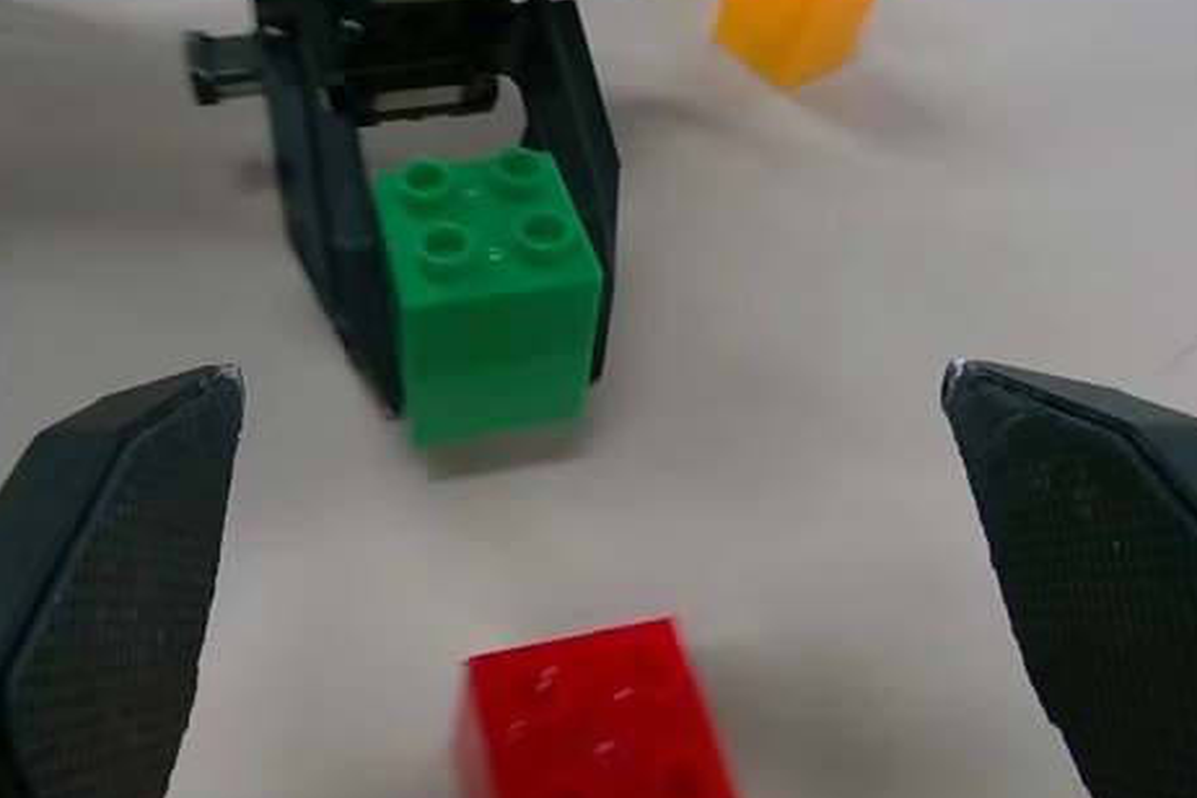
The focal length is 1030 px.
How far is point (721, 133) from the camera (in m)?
0.266
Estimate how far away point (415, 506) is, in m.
0.190
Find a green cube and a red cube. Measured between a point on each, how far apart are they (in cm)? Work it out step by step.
Green cube: at (496, 268), depth ≈ 16.7 cm
Red cube: at (594, 773), depth ≈ 13.4 cm
Difference in the image plane ≈ 6.8 cm
Depth difference = 16.7 − 13.4 = 3.3 cm
Distance = √(difference in the image plane² + depth difference²) = √(6.8² + 3.3²) = 7.6 cm
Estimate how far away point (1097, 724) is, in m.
0.077
